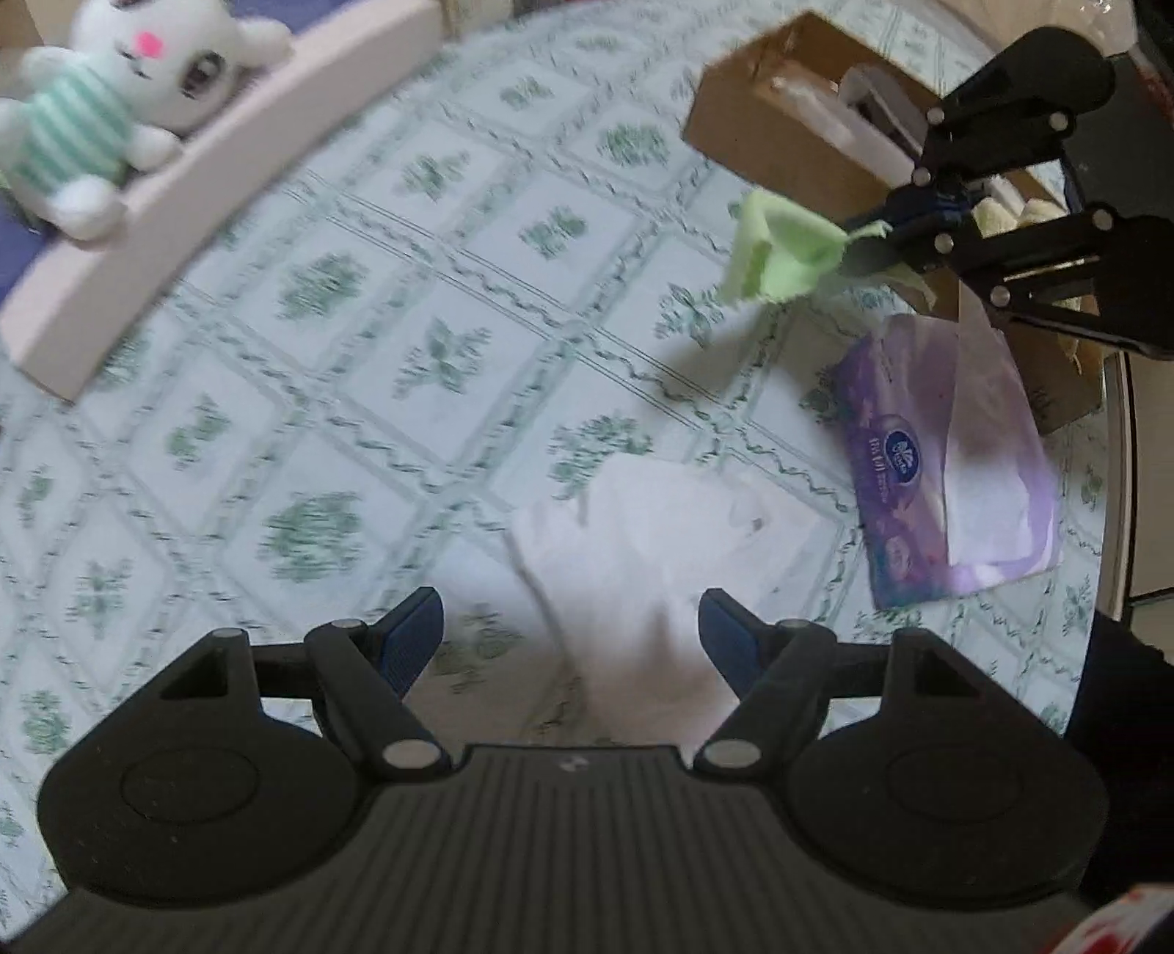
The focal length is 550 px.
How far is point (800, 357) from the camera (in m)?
0.28
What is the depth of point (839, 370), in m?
0.26
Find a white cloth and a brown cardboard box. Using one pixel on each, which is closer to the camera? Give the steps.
White cloth: pixel (621, 561), depth ≈ 23.1 cm
Brown cardboard box: pixel (739, 124), depth ≈ 27.6 cm
Comparison: 23.1 < 27.6
Answer: white cloth
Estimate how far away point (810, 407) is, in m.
0.27
